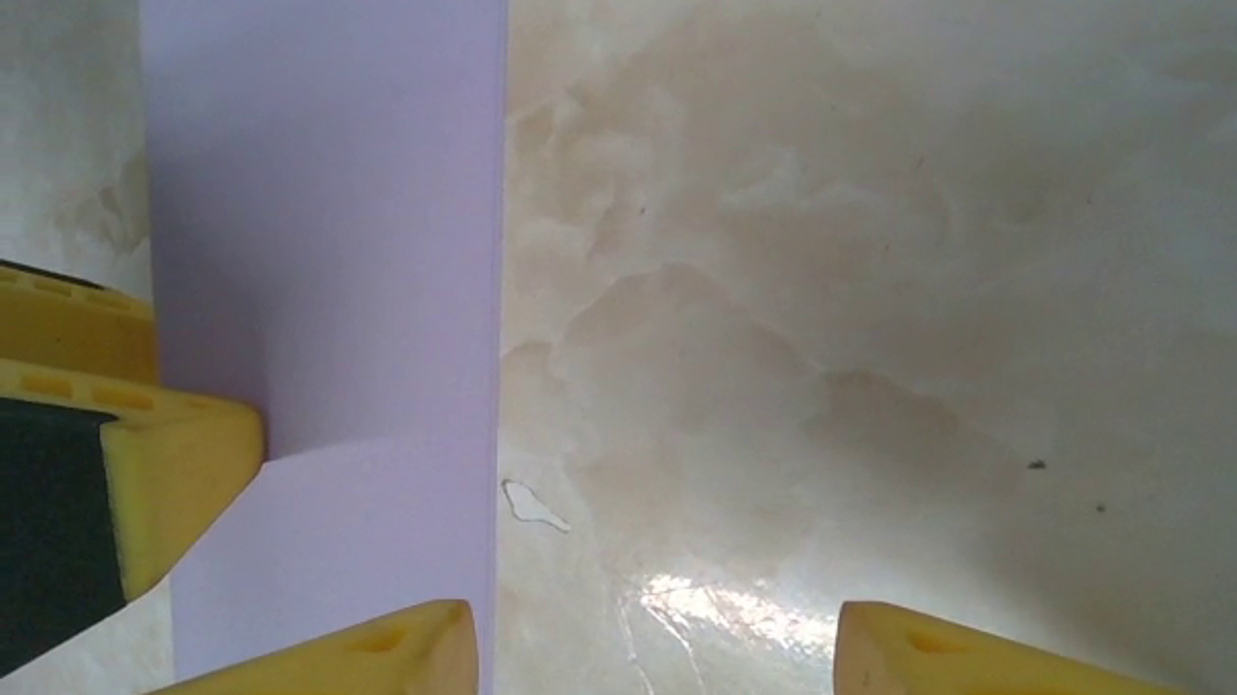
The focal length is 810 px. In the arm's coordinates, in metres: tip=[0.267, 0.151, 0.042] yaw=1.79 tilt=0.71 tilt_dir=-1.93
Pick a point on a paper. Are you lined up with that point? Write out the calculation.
Paper: at (323, 104)
Going straight down, the gripper lands at: (784, 559)
Error right in the picture ~ -0.107 m
Error up in the picture ~ 0.079 m
Picture right, in the arm's axes = (cos(yaw), sin(yaw)) = (cos(1.79), sin(1.79)) = (-0.217, 0.976)
Picture up, in the arm's axes = (-sin(yaw), cos(yaw)) = (-0.976, -0.217)
Move = error right * picture right + error up * picture up = -0.107 * (-0.217, 0.976) + 0.079 * (-0.976, -0.217) = (-0.054, -0.122) m
Target = tip + move = (0.267, 0.151) + (-0.054, -0.122) = (0.213, 0.029) m
Length of the move = sqrt((-0.054)**2 + (-0.122)**2) = 0.133 m
Lined up (within 0.02 m)? 0.133 >= 0.02, so no
